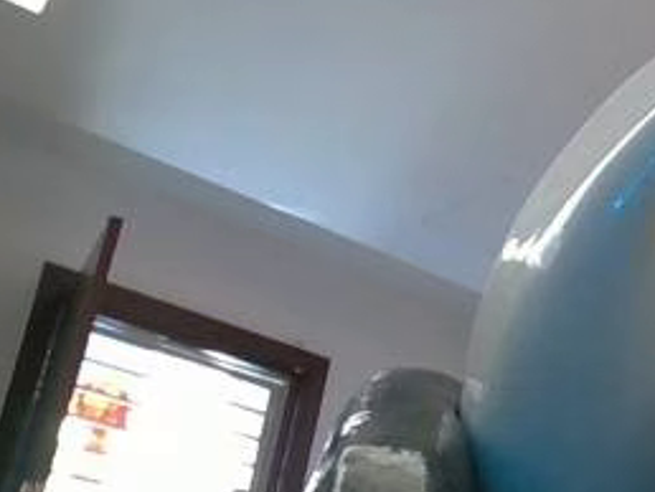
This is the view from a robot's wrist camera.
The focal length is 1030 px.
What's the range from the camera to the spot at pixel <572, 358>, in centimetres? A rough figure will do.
7
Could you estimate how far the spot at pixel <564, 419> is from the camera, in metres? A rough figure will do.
0.07
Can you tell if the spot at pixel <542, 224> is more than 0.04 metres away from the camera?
yes
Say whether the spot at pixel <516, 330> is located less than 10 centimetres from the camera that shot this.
yes
